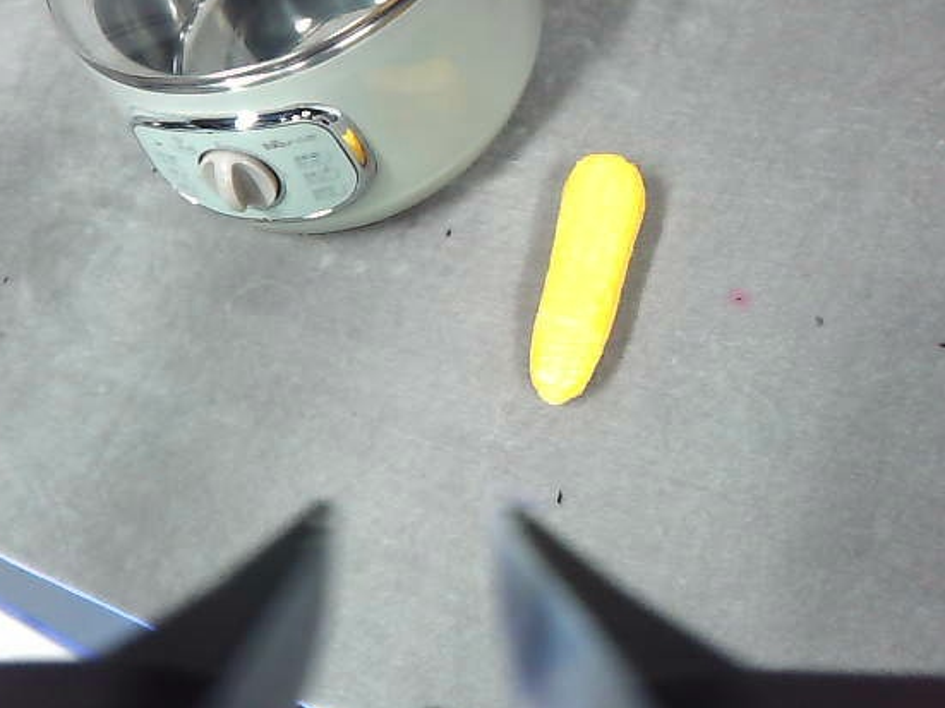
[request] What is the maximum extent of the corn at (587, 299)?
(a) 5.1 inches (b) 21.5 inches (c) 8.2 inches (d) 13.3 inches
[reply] a
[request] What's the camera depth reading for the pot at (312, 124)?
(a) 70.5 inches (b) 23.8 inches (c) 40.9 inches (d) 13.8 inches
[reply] d
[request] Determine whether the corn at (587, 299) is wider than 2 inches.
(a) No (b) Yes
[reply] a
